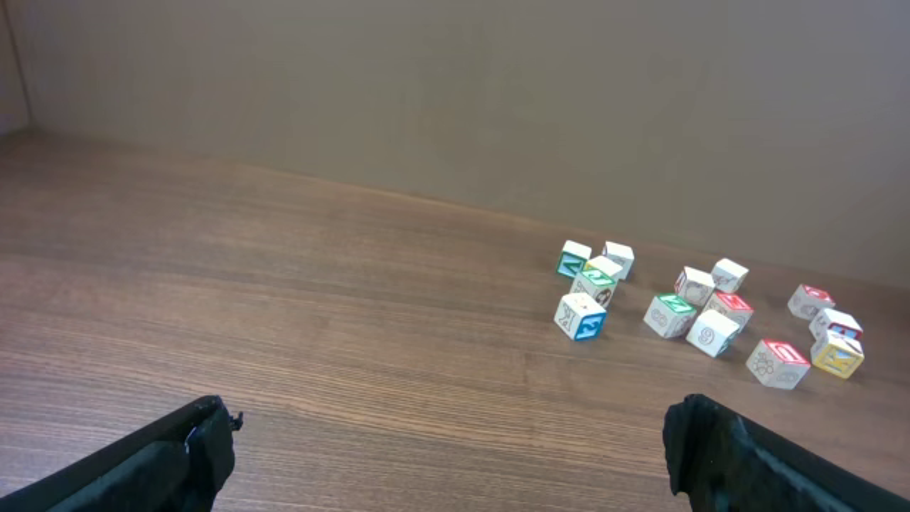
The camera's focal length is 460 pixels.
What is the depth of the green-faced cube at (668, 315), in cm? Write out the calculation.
Real span ≈ 4.1 cm
Edges: (652, 303), (687, 329)
Span in pixels = sqrt((687 - 652)^2 + (329 - 303)^2) = 44 px
Depth = focal length * real span / span in pixels = 460 * 4.1 / 44 = 42.9 cm
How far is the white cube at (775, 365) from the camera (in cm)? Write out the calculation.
Real span ≈ 4.2 cm
Edges: (761, 382), (792, 347)
Span in pixels = sqrt((792 - 761)^2 + (382 - 347)^2) = 47 px
Depth = focal length * real span / span in pixels = 460 * 4.2 / 47 = 41.1 cm
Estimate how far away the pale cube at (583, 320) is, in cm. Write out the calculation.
Real span ≈ 4.7 cm
Edges: (561, 298), (597, 334)
Span in pixels = sqrt((597 - 561)^2 + (334 - 298)^2) = 51 px
Depth = focal length * real span / span in pixels = 460 * 4.7 / 51 = 42.4 cm
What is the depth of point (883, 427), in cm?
39.1
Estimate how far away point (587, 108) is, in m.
0.561
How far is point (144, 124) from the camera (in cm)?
59.3
